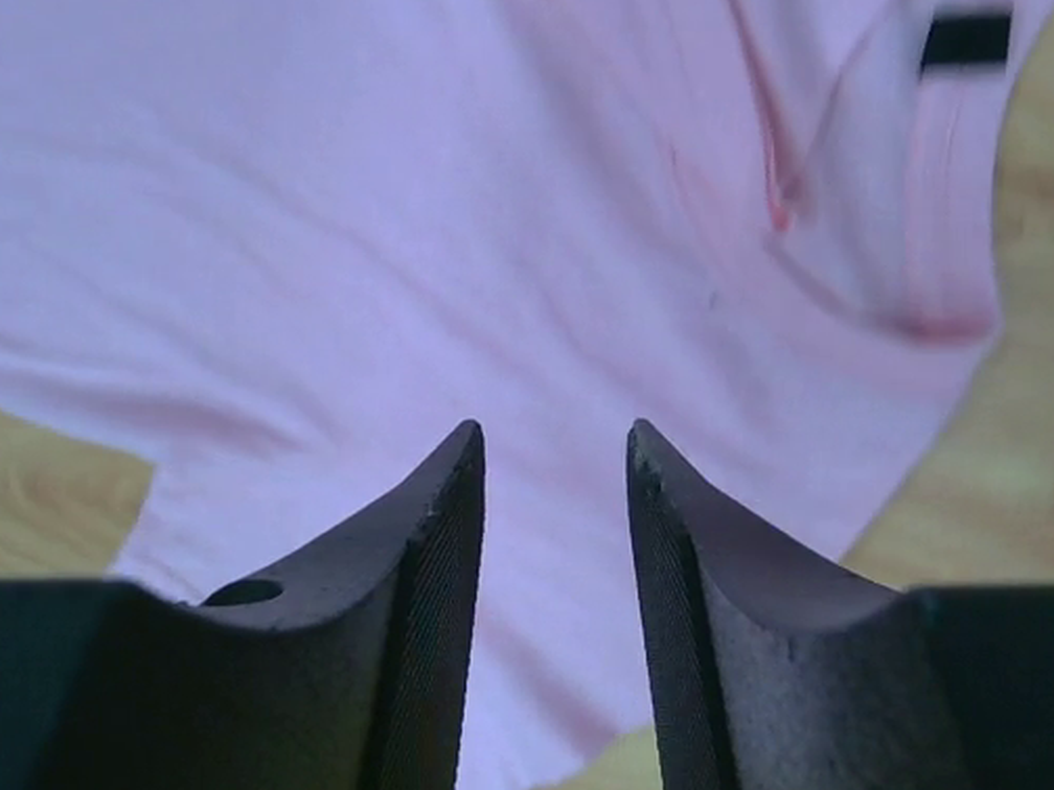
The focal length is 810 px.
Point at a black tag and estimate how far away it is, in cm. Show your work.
Position in the image: (963, 38)
Edge pixels: (925, 43), (1008, 36)
Apparent size = √((1008 - 925)² + (43 - 36)²) = 83 px
Actual size ≈ 2.1 cm
Distance = focal length × actual size / apparent size = 810 × 2.1 / 83 = 20.5 cm
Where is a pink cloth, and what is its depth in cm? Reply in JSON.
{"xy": [323, 149], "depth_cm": 26.6}
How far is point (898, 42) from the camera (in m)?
0.22
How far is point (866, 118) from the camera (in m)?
0.22
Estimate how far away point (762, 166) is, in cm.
23.1
